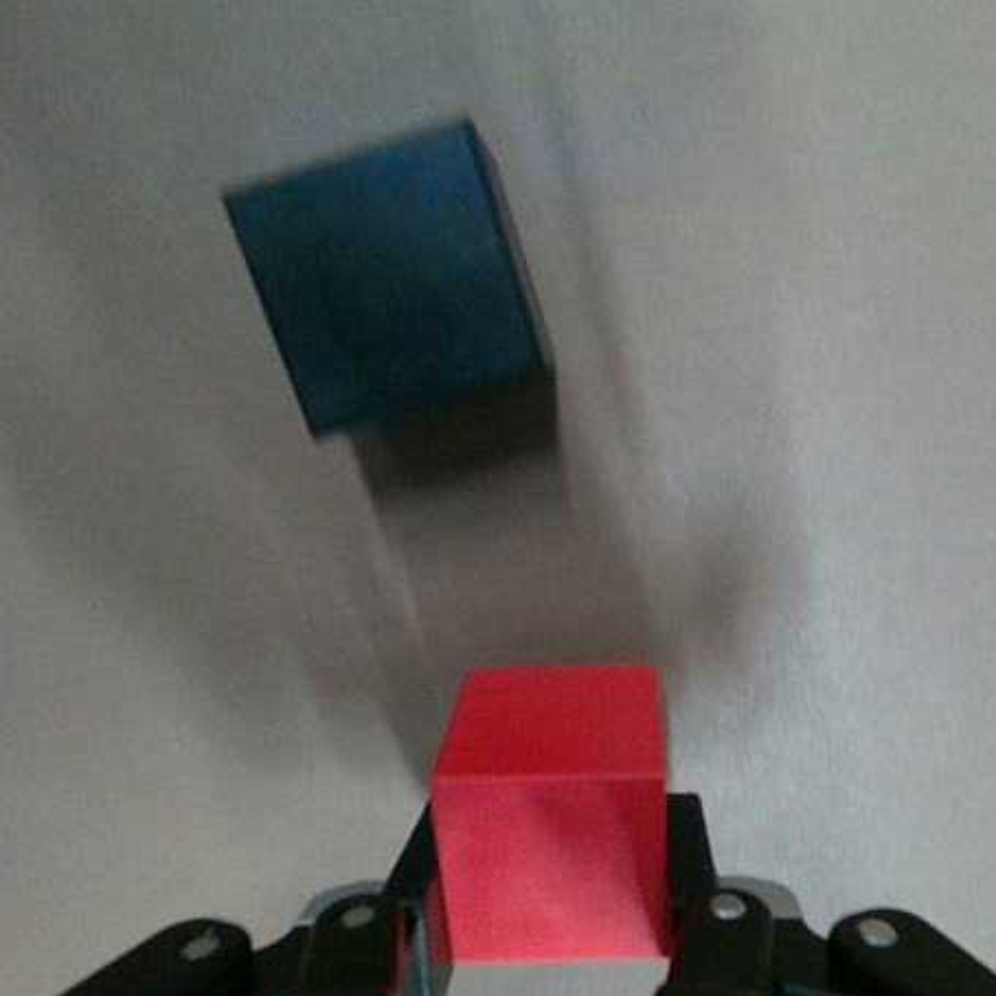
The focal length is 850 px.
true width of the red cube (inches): 1.3
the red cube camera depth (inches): 4.9
